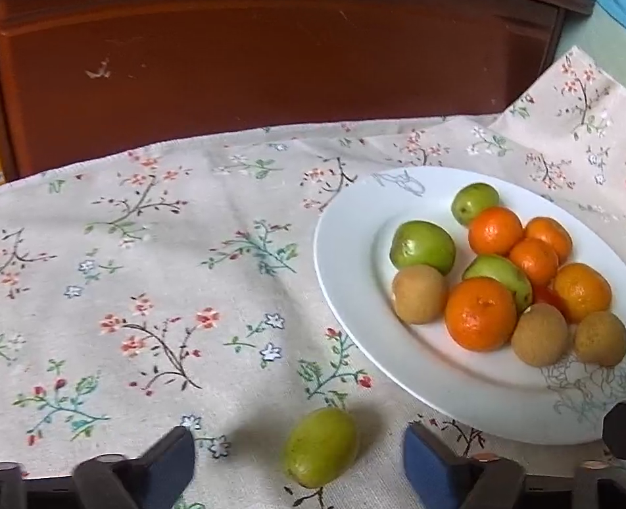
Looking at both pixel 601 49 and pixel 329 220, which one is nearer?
pixel 329 220

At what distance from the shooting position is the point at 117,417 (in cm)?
17.3

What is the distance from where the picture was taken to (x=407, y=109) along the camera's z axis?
0.379m

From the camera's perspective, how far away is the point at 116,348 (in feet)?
0.653

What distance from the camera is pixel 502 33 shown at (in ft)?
1.177

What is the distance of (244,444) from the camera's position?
0.171 m

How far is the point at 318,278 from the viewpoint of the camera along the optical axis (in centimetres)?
24.7

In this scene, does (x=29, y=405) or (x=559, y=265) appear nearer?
(x=29, y=405)

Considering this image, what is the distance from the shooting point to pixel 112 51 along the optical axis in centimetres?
26.0

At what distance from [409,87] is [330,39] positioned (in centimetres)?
8.4

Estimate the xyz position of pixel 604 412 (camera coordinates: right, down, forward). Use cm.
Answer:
(13.3, 6.7, 18.6)

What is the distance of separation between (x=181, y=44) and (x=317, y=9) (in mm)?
90

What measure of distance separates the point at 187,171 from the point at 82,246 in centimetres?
8.3

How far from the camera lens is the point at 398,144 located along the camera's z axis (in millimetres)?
373

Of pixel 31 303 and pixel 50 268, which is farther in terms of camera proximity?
pixel 50 268

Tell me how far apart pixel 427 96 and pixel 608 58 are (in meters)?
0.177

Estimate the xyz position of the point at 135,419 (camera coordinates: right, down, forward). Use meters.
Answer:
(-0.069, 0.063, 0.174)

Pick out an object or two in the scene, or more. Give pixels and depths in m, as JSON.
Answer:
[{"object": "brown cabinet", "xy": [262, 40], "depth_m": 0.295}]
